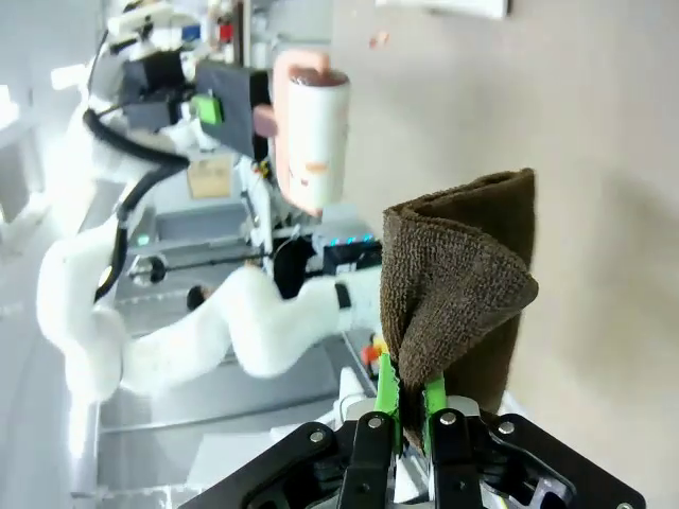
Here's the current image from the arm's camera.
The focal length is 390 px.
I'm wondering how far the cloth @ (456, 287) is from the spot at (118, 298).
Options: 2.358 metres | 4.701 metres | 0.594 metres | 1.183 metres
4.701 metres
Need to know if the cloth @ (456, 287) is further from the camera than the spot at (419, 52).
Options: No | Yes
No
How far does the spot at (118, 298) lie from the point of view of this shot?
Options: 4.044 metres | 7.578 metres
4.044 metres
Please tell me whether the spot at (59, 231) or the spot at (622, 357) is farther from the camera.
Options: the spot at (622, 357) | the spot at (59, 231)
the spot at (59, 231)
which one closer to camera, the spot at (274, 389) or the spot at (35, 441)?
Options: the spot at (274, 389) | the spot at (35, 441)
the spot at (35, 441)
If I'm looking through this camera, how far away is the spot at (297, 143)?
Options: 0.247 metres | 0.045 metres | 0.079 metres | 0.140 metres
0.247 metres
